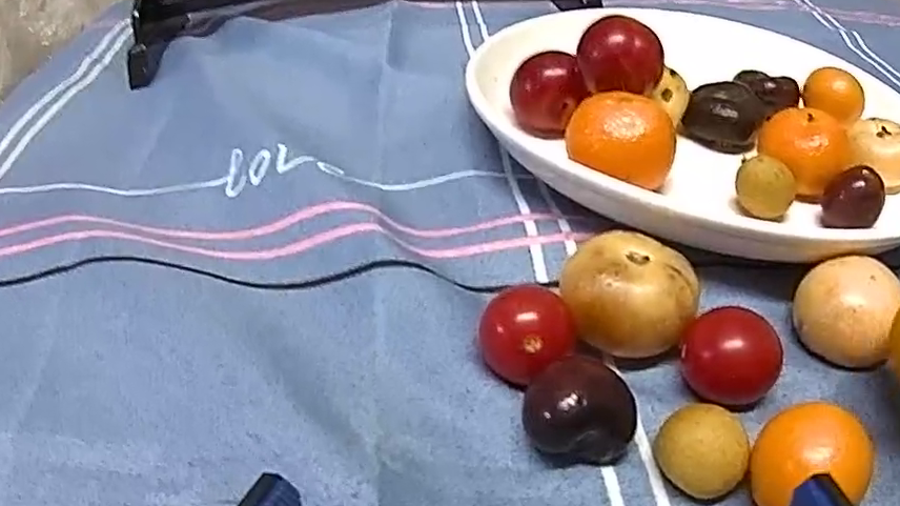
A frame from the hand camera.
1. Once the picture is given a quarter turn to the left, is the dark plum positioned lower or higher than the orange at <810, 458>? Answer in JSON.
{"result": "lower"}
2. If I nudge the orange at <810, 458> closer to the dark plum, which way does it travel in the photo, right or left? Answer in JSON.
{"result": "left"}
